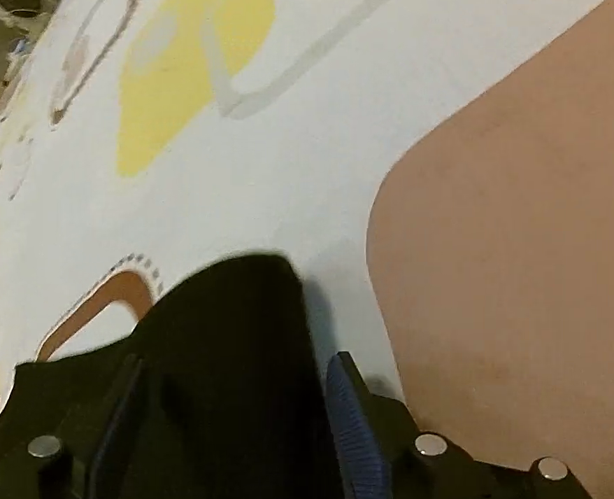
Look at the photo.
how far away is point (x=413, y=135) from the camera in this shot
14.9 cm

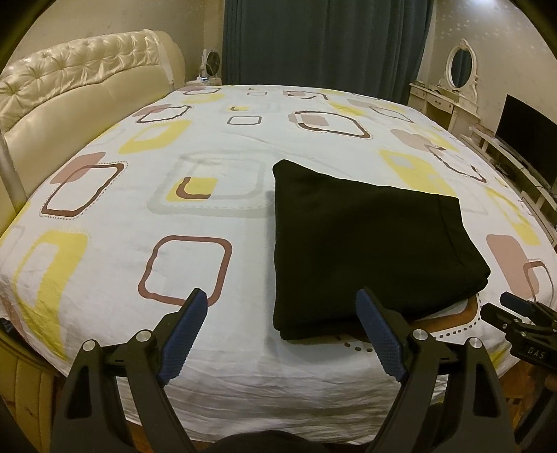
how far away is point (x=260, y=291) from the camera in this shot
21.6 cm

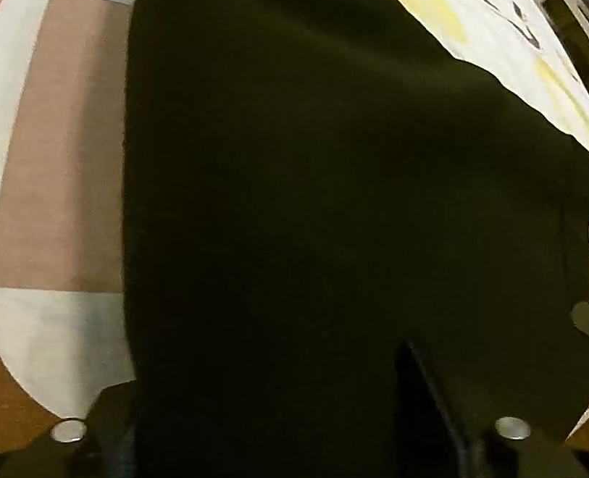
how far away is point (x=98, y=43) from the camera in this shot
13.7 cm

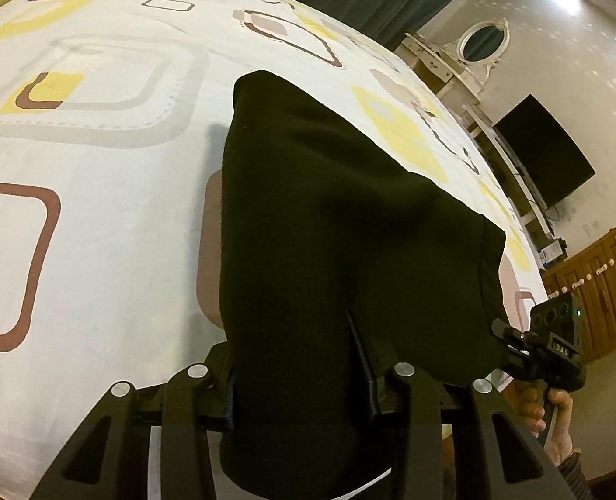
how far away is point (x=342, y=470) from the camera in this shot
6.4 cm

